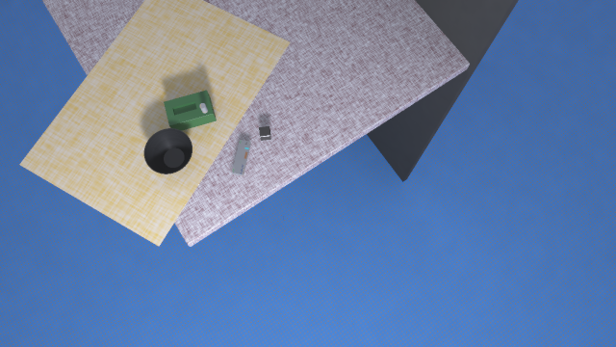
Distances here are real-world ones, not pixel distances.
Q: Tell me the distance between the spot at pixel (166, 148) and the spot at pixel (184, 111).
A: about 8.9 cm
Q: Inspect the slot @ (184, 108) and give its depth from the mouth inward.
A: about 0.8 cm
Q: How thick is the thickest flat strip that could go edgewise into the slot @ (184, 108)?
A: about 1.9 cm
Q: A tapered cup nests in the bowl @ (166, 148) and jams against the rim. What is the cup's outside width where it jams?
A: about 9.8 cm
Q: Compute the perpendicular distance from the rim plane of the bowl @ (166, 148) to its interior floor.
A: about 4.4 cm
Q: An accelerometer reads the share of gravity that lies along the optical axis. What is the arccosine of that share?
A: about 17 deg
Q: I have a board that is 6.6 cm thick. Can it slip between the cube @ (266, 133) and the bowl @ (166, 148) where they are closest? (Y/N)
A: Y
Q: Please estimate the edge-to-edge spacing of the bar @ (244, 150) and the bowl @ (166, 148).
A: about 8.9 cm
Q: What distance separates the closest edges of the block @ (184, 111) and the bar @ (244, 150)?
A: about 7.4 cm
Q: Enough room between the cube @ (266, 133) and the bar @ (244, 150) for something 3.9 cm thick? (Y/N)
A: N
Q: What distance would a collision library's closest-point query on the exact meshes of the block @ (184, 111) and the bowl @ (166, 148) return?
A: about 1.5 cm
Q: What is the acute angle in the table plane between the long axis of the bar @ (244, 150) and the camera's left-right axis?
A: about 80 deg
